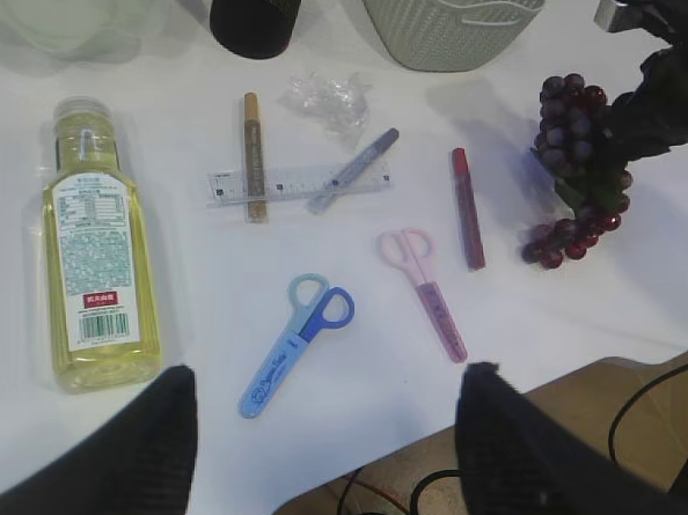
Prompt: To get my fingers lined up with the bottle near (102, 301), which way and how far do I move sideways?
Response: Estimate: 0.13 m left.

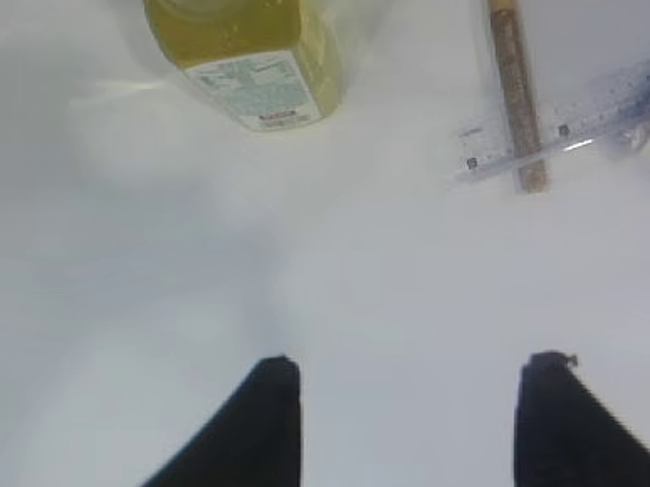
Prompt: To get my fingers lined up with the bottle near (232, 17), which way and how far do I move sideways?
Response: Estimate: 0.06 m left.

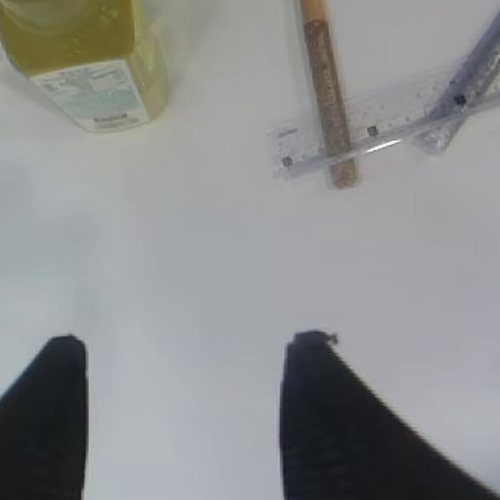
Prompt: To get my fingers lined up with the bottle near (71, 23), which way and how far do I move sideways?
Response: Estimate: 0.04 m left.

